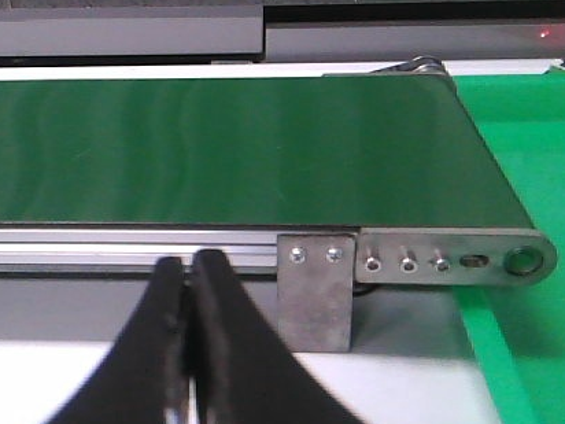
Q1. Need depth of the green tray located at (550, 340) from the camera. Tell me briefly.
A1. The green tray located at (550, 340) sits about 0.316 m away.

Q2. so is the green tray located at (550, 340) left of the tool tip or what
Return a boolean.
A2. false

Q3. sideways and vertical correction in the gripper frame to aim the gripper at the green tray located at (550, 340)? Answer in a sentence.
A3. The gripper should go 0.165 m to the right and 0.136 m down.

